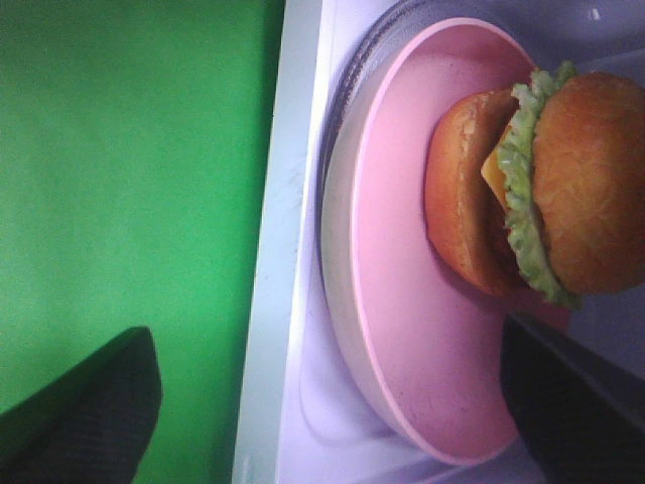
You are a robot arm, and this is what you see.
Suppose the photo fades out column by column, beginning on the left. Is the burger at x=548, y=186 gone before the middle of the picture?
No.
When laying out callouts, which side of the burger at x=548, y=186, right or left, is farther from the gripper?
Right.
